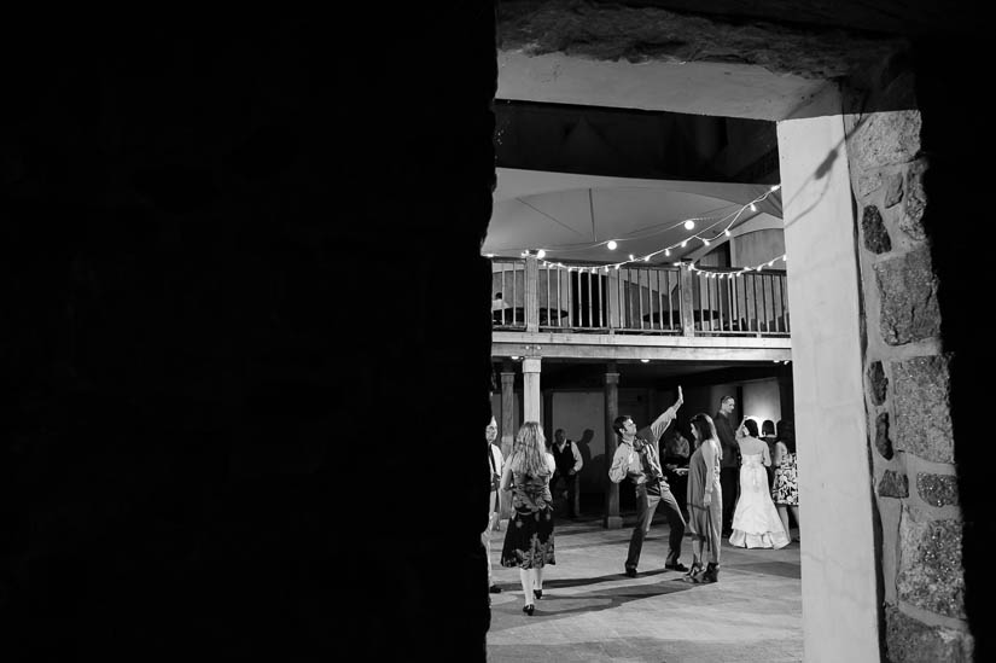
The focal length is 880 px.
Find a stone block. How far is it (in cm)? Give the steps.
Position in the image: (931, 564)
Edge pixels: (918, 512), (942, 614)
Size in pixels = sqrt((942 - 918)^2 + (614 - 512)^2) = 105 px
Actual size ≈ 41.0 cm
Depth = focal length * actual size / size in pixels = 880 * 41.0 / 105 = 343.6 cm
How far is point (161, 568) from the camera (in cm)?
311.1
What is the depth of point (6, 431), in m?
3.076
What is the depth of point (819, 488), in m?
3.849
